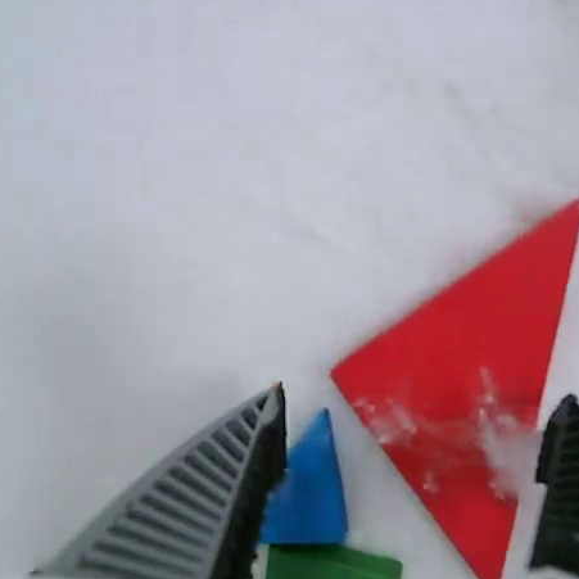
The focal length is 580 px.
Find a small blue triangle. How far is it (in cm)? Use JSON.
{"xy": [306, 489], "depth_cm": 16.1}
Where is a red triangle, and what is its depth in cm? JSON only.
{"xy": [475, 369], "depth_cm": 15.4}
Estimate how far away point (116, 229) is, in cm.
16.5
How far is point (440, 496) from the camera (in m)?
0.163
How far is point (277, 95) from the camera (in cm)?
15.1
